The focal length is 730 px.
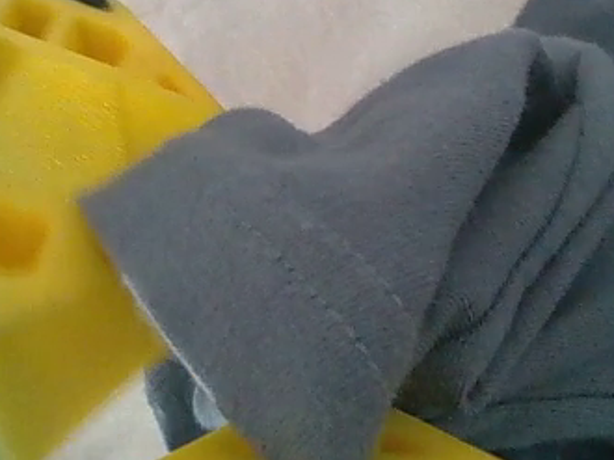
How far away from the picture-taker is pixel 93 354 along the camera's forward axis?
0.099 metres

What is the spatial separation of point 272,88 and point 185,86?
0.263 meters

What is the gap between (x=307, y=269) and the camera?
2.89 inches

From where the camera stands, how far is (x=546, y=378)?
0.353ft

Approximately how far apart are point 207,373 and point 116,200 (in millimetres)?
29

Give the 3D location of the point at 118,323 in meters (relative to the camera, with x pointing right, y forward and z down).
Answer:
(-0.025, 0.099, 0.012)

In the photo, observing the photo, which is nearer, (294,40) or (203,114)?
(203,114)

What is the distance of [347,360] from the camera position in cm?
7.0

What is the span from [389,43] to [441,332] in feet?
0.887

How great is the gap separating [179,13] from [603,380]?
1.279ft

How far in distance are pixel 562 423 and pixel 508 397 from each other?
0.012m

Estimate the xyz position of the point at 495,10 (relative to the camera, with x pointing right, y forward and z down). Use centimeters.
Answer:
(8.2, 31.1, -9.6)

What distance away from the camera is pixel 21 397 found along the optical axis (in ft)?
0.306

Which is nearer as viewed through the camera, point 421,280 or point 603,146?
point 421,280

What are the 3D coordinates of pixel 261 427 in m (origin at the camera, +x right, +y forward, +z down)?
(-0.004, 0.071, 0.018)

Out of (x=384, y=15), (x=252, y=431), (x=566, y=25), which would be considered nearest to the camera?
(x=252, y=431)

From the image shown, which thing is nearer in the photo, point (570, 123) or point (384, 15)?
point (570, 123)

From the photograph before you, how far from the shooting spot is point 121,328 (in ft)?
0.330

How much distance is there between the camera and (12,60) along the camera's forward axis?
117mm

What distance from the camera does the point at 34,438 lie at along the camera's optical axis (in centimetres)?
10.0

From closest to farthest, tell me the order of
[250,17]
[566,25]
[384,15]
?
[566,25] < [384,15] < [250,17]

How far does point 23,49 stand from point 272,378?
0.248 ft

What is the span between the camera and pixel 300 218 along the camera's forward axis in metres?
0.076
